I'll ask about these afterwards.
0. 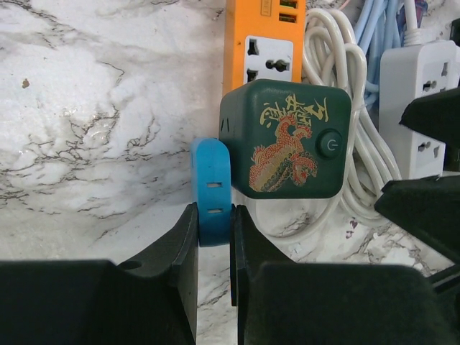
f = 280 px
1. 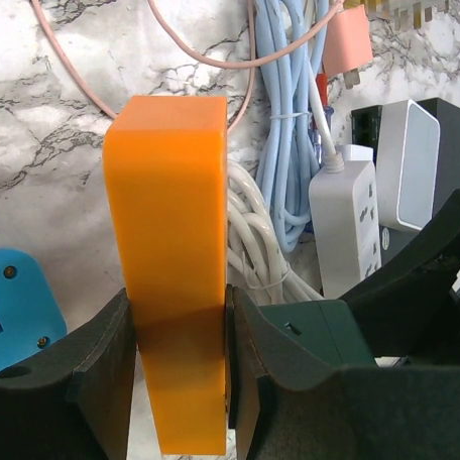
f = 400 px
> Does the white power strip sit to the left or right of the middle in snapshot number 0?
right
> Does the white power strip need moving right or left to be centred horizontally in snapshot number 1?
left
